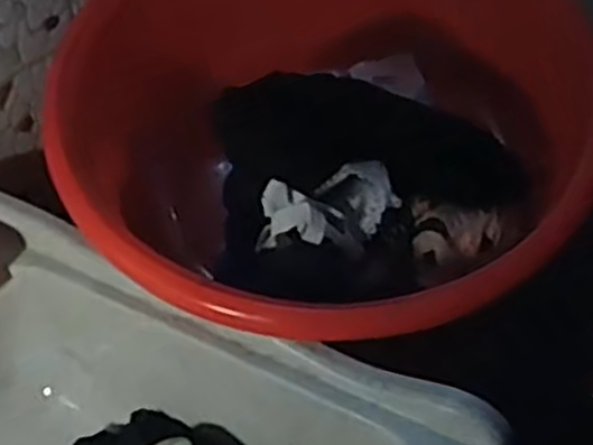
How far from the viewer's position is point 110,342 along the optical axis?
75.4 centimetres

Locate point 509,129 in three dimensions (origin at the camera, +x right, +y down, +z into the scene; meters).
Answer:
(0.236, -0.103, 0.900)

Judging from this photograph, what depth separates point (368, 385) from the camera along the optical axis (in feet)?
2.033

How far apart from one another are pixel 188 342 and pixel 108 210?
14.0cm

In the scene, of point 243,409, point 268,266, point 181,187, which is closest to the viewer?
point 243,409

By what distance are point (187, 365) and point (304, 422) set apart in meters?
0.116

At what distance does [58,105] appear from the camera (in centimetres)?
78.6

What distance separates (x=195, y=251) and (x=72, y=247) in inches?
5.75

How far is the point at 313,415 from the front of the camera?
0.648 meters

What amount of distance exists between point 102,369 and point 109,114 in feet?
0.889

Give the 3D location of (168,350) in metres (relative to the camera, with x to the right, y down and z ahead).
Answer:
(-0.108, 0.108, 0.715)

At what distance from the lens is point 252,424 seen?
2.330ft

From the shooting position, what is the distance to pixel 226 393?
2.318 ft

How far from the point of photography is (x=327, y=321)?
0.654 metres

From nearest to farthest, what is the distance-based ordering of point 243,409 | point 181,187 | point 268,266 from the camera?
1. point 243,409
2. point 268,266
3. point 181,187

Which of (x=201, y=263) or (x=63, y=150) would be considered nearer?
(x=63, y=150)

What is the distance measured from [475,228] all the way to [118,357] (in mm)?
346

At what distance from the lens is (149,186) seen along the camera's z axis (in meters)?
0.890

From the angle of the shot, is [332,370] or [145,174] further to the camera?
[145,174]

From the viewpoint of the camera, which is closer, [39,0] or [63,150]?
[63,150]

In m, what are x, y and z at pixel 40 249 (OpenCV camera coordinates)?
(-0.228, 0.024, 0.760)

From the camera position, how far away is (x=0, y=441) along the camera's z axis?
2.595ft
